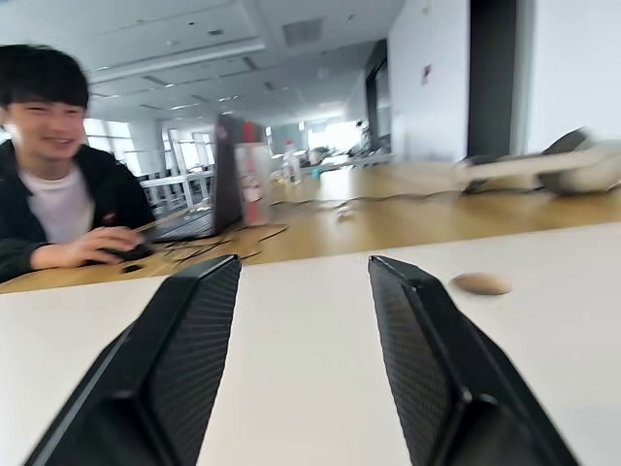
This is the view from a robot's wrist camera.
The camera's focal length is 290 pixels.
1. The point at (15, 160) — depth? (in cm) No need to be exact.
68 cm
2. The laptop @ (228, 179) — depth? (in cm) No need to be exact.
62 cm
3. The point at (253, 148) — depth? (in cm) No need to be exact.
62 cm
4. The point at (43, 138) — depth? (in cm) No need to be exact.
62 cm
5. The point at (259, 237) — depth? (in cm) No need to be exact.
57 cm
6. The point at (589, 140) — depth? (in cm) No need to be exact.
50 cm
